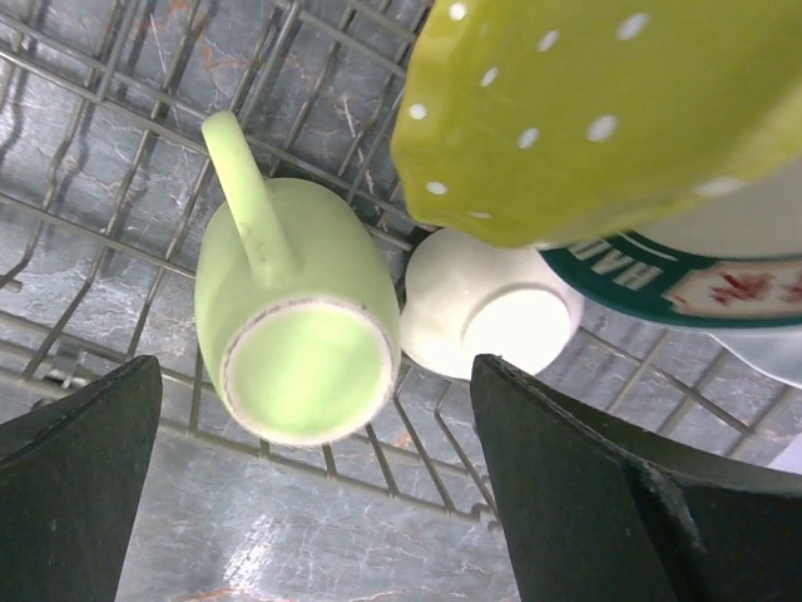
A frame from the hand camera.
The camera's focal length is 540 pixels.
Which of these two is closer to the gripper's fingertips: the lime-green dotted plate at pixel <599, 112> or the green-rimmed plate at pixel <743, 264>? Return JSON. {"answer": "lime-green dotted plate"}
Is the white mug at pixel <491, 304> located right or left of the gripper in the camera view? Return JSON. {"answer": "right"}
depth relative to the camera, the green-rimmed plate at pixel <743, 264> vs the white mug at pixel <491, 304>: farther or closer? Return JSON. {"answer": "closer"}
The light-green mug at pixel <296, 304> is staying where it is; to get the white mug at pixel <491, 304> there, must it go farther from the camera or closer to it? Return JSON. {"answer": "closer"}
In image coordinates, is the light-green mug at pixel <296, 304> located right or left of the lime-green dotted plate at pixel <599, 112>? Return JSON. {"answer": "left"}
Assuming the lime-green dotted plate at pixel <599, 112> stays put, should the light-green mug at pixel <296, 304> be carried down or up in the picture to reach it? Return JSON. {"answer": "up"}
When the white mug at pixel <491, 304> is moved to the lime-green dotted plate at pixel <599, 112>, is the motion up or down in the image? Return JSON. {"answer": "up"}
